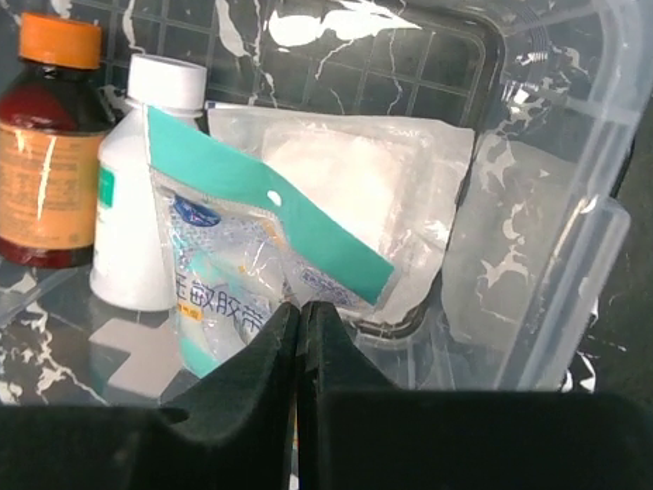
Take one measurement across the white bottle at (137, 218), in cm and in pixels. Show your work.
True size ≈ 10.1 cm
Opposite edges: (124, 307), (162, 58)
Size in pixels = √((162 − 124)² + (307 − 58)²) = 252 px
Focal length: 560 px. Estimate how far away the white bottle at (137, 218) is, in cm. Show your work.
Distance from the camera = focal length × true size ÷ size in pixels = 560 × 10.1 ÷ 252 = 22.4 cm
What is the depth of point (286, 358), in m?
0.112
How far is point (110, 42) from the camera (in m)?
0.239
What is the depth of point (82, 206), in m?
0.224
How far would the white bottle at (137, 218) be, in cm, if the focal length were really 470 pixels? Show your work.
Distance from the camera = focal length × true size ÷ size in pixels = 470 × 10.1 ÷ 252 = 18.8 cm
